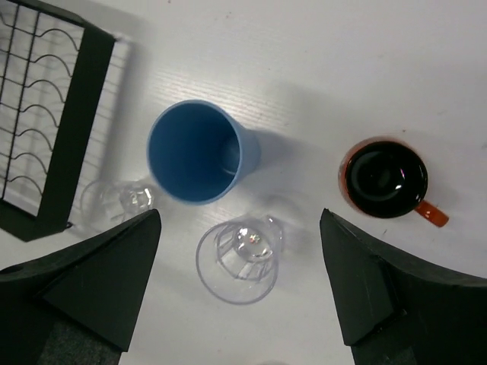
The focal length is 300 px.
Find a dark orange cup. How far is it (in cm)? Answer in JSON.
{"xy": [383, 175], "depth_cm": 31.6}
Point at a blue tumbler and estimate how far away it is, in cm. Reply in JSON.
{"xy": [202, 152], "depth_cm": 33.8}
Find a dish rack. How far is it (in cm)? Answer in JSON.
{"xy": [55, 55], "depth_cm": 42.2}
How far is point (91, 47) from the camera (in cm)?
35.1
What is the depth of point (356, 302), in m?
0.10
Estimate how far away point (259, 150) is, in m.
0.36
